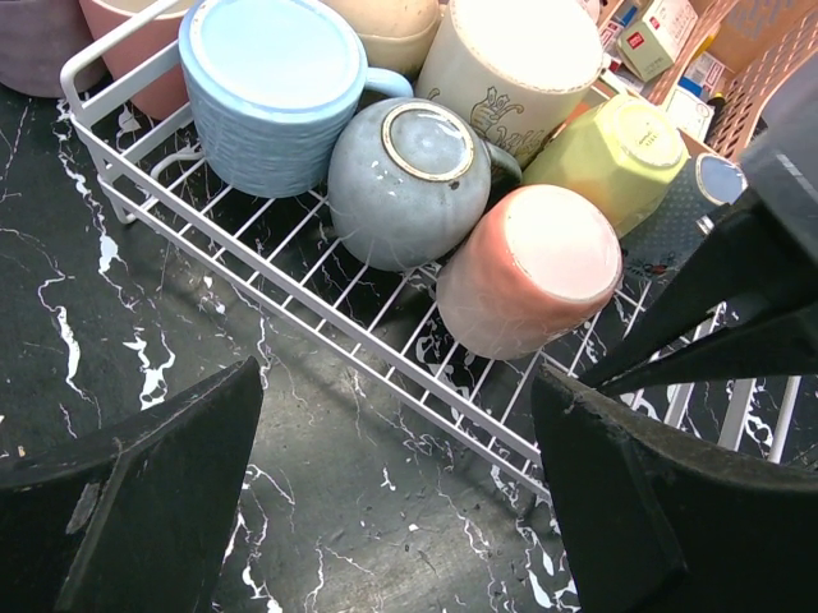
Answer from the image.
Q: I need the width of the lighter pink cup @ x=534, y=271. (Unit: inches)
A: 3 inches
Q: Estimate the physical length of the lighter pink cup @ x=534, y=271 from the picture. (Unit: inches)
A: 4 inches
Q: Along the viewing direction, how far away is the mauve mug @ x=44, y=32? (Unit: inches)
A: 12 inches
